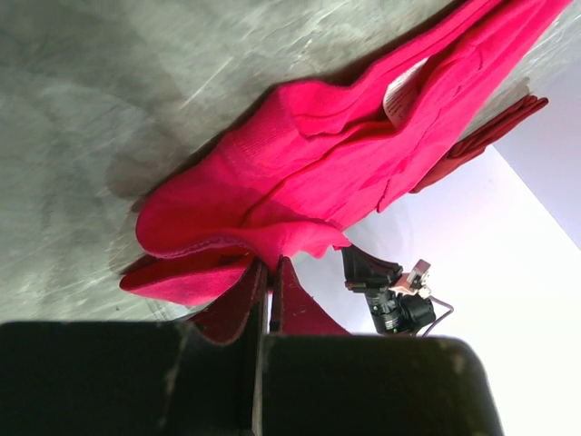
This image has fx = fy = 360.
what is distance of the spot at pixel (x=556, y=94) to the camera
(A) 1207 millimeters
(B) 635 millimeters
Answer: B
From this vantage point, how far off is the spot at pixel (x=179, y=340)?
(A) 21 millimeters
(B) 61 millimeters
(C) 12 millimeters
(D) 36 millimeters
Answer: D
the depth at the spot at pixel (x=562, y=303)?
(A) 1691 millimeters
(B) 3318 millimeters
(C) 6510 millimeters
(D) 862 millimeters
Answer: D
